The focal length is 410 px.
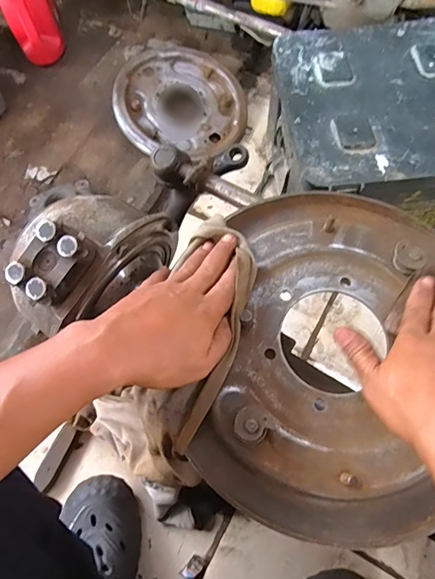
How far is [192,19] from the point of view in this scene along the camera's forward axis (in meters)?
1.044

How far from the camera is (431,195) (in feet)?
2.146

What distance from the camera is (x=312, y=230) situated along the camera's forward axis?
1.287 ft

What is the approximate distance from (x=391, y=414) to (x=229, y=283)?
0.159 meters

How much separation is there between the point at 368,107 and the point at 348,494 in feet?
1.968

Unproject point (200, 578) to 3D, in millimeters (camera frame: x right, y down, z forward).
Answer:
(-24, 413, 580)

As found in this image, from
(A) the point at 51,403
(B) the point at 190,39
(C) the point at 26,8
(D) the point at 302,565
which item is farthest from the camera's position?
(B) the point at 190,39

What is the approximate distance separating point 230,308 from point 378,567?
0.507m

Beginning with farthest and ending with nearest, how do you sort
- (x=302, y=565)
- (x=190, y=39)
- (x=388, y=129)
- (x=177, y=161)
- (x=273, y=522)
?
(x=190, y=39) > (x=388, y=129) > (x=302, y=565) > (x=177, y=161) > (x=273, y=522)

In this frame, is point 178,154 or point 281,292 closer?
point 281,292

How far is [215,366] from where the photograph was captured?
1.079 ft

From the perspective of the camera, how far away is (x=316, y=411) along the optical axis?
33.2 cm

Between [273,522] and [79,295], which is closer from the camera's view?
[273,522]

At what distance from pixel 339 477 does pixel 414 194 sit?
0.502m

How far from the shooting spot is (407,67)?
696mm

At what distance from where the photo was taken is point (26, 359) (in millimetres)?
264

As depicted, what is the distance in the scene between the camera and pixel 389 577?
1.906ft

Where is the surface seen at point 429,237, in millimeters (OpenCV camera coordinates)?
(207, -51, 397)

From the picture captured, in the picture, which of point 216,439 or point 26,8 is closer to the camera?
point 216,439

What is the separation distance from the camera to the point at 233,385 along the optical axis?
0.339 meters

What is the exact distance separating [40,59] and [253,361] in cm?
103.6

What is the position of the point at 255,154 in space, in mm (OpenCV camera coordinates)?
(84, -301, 907)

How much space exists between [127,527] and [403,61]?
862 mm
